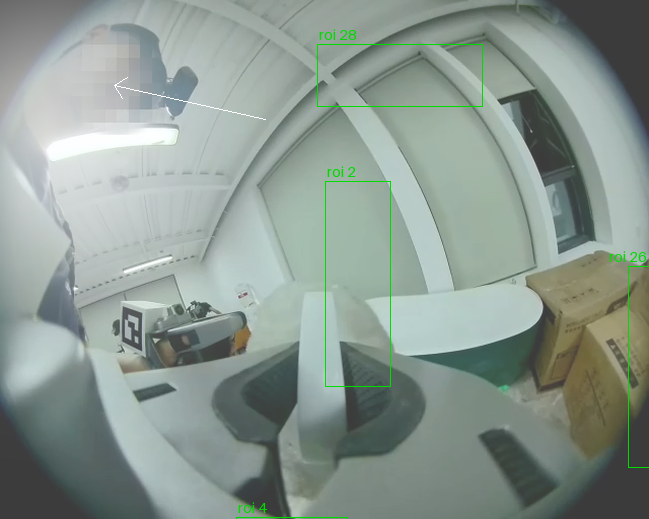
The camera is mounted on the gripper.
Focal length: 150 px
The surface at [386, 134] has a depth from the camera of 0.89 metres.
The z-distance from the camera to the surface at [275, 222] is 1.92 metres.
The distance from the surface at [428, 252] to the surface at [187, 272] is 5.11 metres.
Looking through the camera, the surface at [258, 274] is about 2.15 metres away.
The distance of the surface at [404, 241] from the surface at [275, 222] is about 1.55 metres.
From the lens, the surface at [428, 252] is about 0.98 metres away.
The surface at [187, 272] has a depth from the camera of 3.34 metres.
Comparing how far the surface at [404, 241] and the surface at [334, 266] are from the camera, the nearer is the surface at [404, 241].
